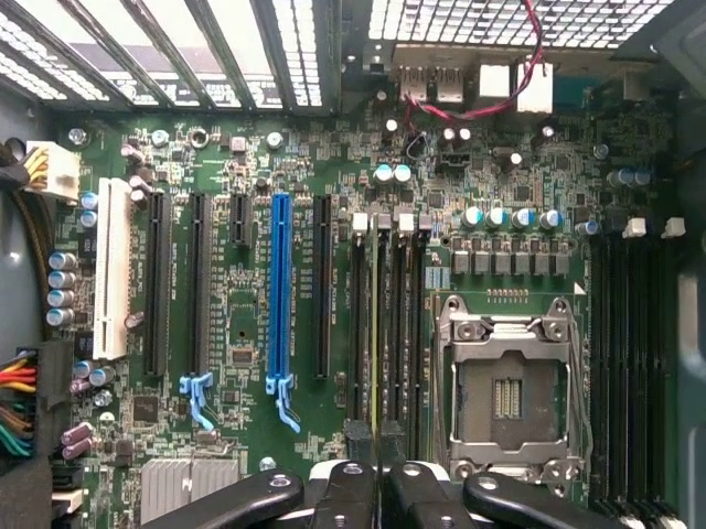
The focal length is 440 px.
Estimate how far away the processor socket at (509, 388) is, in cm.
23.3
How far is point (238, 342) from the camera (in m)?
0.220
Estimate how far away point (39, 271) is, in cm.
21.4
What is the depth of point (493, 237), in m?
0.226
